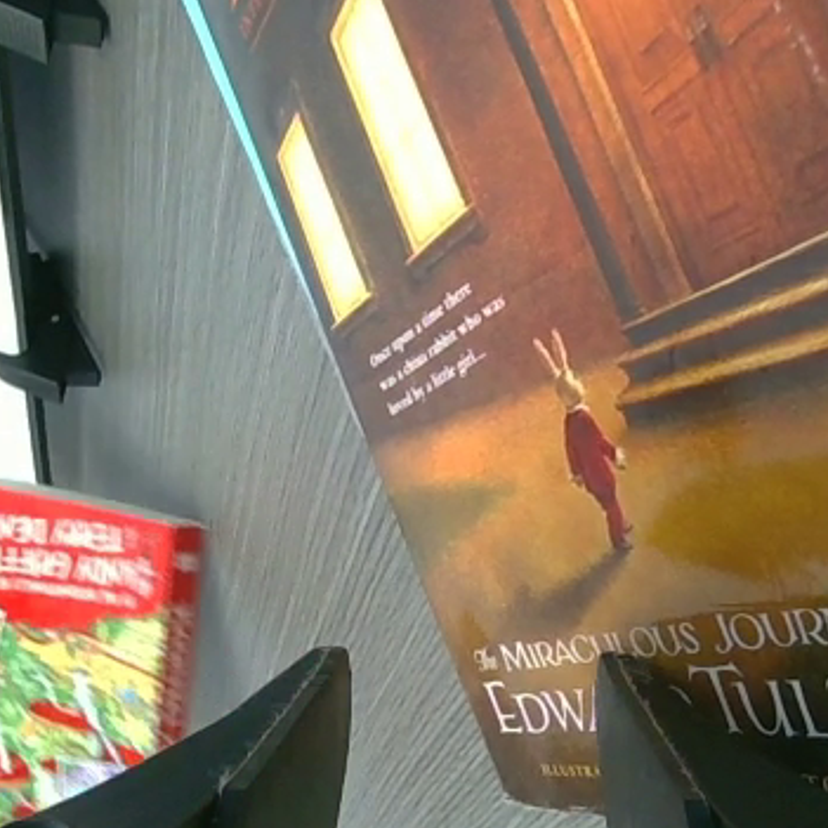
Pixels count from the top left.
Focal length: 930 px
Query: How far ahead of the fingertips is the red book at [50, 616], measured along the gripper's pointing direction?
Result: The red book at [50, 616]: 5.0 inches.
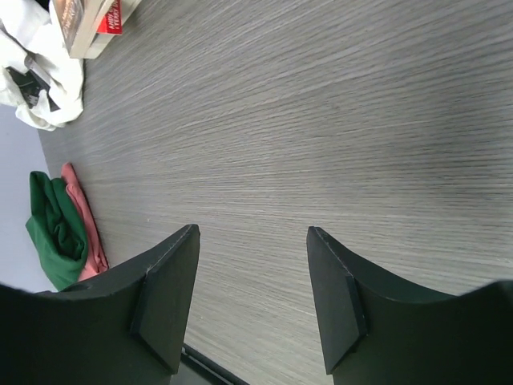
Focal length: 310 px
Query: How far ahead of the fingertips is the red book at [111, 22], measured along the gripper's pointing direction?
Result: The red book at [111, 22]: 9.3 inches.
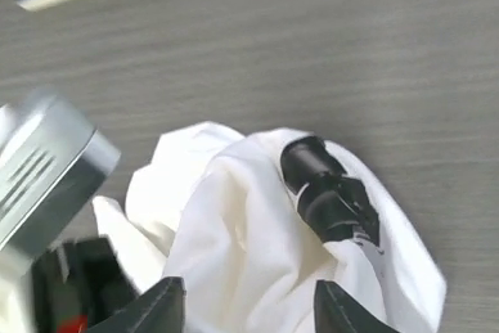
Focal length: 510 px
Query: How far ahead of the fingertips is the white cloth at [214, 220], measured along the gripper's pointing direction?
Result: The white cloth at [214, 220]: 3.2 inches.
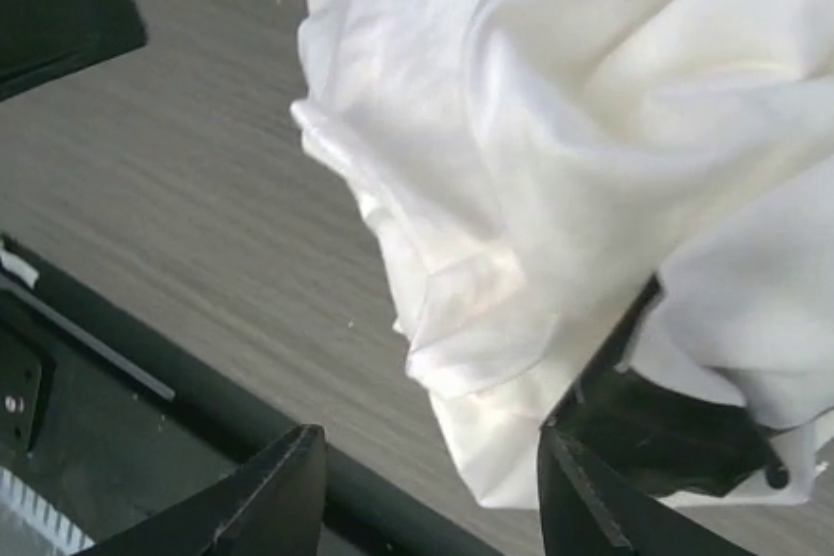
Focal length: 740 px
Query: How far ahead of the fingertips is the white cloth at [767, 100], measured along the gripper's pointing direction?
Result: The white cloth at [767, 100]: 2.6 inches.
